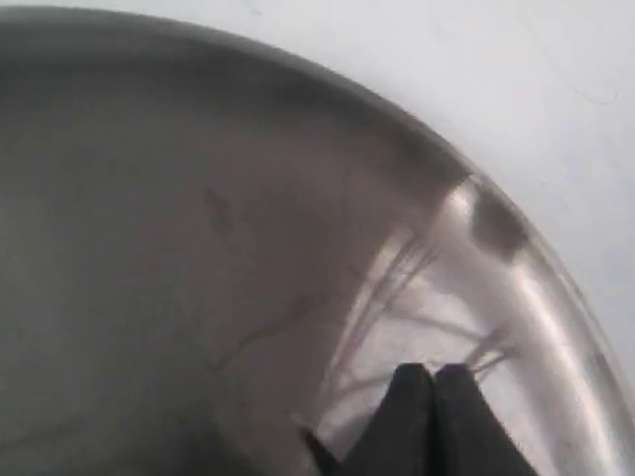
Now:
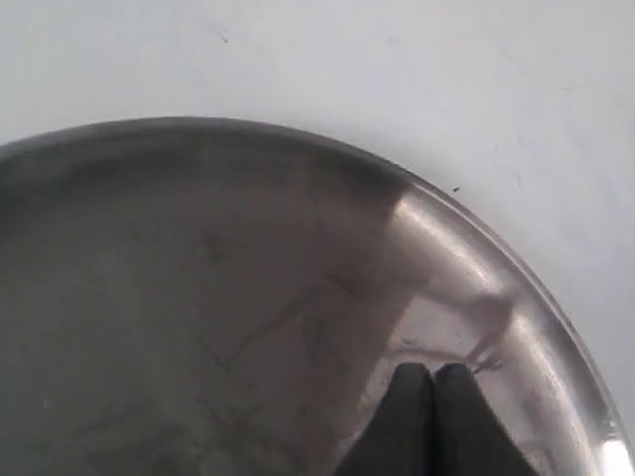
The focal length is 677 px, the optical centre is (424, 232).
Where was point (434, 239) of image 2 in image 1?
[486, 267]
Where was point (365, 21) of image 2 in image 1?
[406, 4]
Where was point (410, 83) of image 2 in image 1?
[454, 81]
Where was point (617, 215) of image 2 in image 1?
out of view
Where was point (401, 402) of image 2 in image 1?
on the gripper
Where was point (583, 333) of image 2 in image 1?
[625, 377]
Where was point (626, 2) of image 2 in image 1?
out of view
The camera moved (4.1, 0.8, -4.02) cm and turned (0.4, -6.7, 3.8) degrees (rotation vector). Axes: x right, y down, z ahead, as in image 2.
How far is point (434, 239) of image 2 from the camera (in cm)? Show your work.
In image 1: (486, 267)
Lens distortion: small
Without the rotation = (486, 267) rotated by (-0.4, 6.7, -3.8) degrees = (569, 265)
Disparity in x = 569 - 434 = 135 px
Pixels from centre = 569 - 424 = 145 px
Depth = (focal length · move right - pixels from centre · move ahead) / disparity = (677 · 4.1 - 145 · (-4.02)) / 135 = (2775.7 - (-582.9)) / 135 = 3358.6 / 135 = 24.9 cm
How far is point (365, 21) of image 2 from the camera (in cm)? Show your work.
In image 1: (406, 4)
Lens distortion: small
Without the rotation = (406, 4) rotated by (-0.4, 6.7, -3.8) degrees = (470, 8)
Disparity in x = 470 - 365 = 105 px
Pixels from centre = 470 - 424 = 46 px
Depth = (focal length · move right - pixels from centre · move ahead) / disparity = (677 · 4.1 - 46 · (-4.02)) / 105 = (2775.7 - (-184.92)) / 105 = 2960.62 / 105 = 28.2 cm
